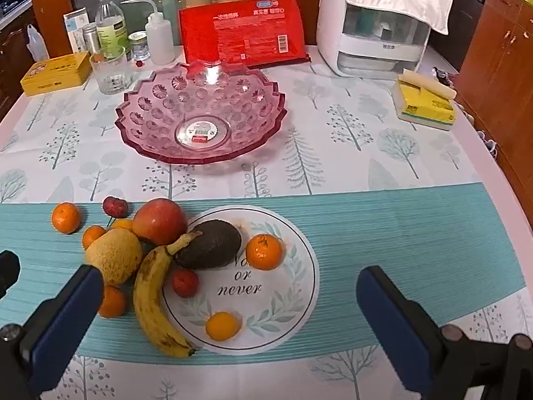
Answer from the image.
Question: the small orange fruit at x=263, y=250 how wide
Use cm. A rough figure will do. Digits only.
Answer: 5

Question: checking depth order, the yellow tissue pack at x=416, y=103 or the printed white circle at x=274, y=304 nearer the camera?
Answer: printed white circle

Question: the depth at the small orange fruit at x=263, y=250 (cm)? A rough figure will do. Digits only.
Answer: 35

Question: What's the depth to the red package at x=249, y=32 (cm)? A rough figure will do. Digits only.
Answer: 59

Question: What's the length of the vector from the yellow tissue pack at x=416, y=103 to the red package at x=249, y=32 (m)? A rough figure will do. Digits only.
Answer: 0.38

